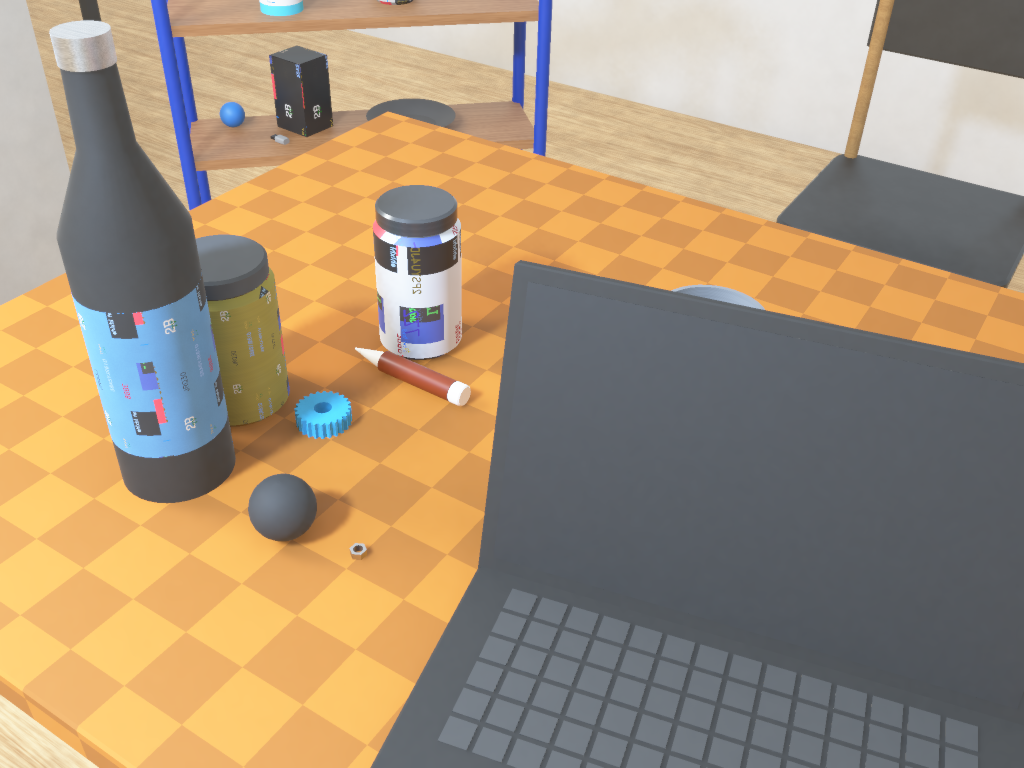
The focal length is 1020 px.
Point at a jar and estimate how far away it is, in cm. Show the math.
Position in the image: (418, 271)
Edge pixels: (416, 185), (419, 359)
Span in pixels = √((419 - 416)² + (359 - 185)²) = 174 px
Physical span ≈ 13.5 cm
Distance from the camera = focal length · physical span / span in pixels = 1020 · 13.5 / 174 = 79.1 cm
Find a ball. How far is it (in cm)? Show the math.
Position in the image: (282, 507)
Edge pixels: (248, 508), (316, 508)
Span in pixels = 316 - 248 = 68 px
Physical span ≈ 4.1 cm
Distance from the camera = focal length · physical span / span in pixels = 1020 · 4.1 / 68 = 61.5 cm
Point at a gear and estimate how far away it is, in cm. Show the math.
Position in the image: (323, 414)
Edge pixels: (296, 418), (351, 411)
Span in pixels = √((351 - 296)² + (418 - 411)²) = 55 px
Physical span ≈ 3.9 cm
Distance from the camera = focal length · physical span / span in pixels = 1020 · 3.9 / 55 = 72.3 cm
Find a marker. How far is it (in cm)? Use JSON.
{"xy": [418, 376], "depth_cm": 77.7}
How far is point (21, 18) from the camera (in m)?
2.123
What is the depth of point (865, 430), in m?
0.519
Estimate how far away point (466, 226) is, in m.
1.001
